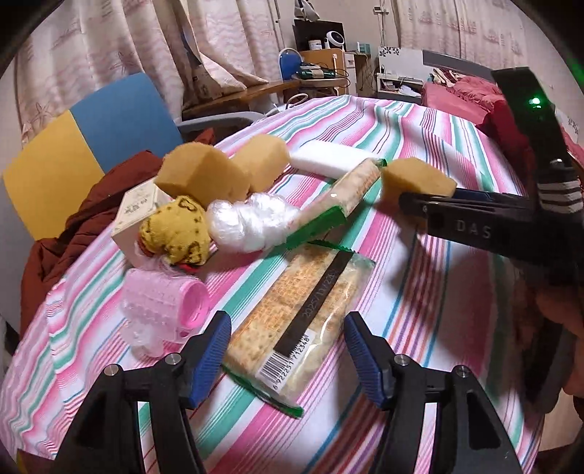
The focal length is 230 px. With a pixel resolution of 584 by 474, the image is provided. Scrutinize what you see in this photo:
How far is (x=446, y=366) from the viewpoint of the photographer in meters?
0.091

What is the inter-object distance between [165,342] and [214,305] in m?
0.047

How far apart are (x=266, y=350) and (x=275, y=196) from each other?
4.76 inches

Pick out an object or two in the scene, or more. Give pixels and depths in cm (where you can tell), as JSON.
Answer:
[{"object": "pink hair roller", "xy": [164, 310], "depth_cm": 11.9}, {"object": "blue-and-yellow chair", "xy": [84, 142]}, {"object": "yellow sock ball", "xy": [175, 229], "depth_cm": 12.7}, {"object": "flat cracker pack", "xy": [302, 310], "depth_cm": 11.5}, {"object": "red bed", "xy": [467, 95]}, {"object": "crumpled clear plastic bag", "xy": [248, 222]}]

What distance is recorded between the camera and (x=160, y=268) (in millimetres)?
133

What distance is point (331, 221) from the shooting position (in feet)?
0.437

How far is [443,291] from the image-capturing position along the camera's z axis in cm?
12.3

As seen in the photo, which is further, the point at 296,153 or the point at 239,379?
the point at 296,153

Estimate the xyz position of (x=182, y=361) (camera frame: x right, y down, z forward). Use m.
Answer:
(-0.040, 0.041, 0.072)

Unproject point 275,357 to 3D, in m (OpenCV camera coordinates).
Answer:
(-0.005, 0.049, 0.100)

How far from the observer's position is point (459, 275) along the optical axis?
0.415 ft

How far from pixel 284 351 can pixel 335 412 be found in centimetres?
4.4

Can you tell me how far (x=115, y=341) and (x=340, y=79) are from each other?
191.8 cm

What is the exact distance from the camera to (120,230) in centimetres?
15.9

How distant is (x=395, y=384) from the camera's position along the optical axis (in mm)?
63

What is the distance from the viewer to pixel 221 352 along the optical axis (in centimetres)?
9.8

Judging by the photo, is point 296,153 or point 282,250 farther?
point 296,153

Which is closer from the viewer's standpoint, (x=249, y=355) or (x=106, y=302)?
(x=249, y=355)
